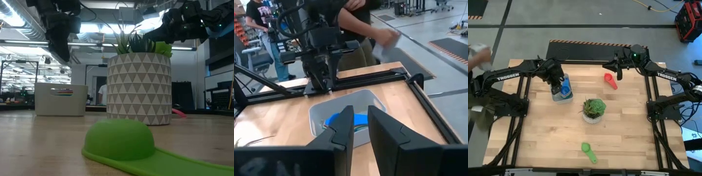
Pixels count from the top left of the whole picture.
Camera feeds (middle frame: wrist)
Compared with the fingertips, the basket seen at <315, 115> sits off to the side by 103 millimetres to the left.
In this image, the depth of the basket seen at <315, 115> is roughly 473 millimetres.
Judging by the wrist camera, the tool tip reaches alignment with the basket seen at <315, 115> by moving down.
